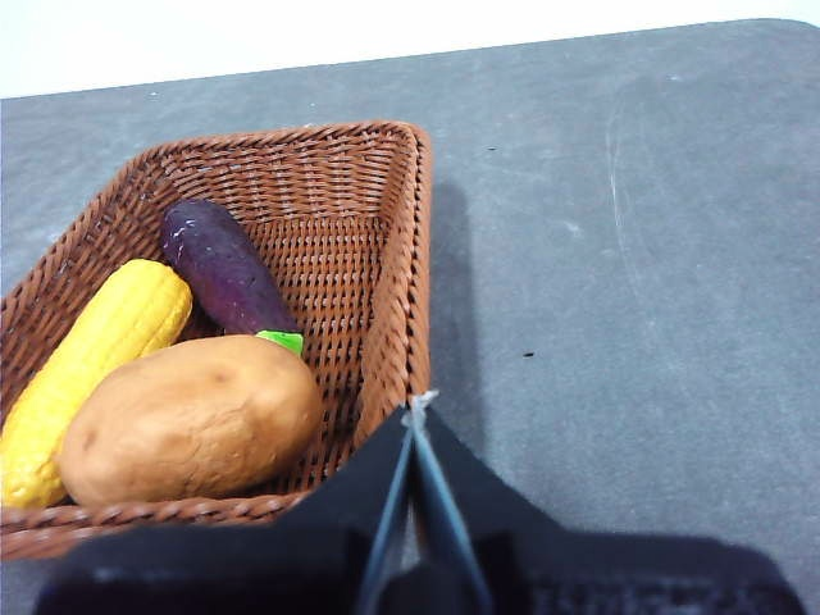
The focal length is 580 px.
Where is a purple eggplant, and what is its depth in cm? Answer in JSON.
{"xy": [224, 269], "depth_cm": 28.4}
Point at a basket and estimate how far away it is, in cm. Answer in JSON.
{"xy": [399, 245], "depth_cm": 26.7}
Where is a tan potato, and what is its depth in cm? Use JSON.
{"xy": [194, 420], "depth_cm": 19.2}
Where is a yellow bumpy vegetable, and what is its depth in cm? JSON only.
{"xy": [90, 365], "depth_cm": 23.4}
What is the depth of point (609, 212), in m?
0.380
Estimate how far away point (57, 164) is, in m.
0.534
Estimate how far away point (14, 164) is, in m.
0.542
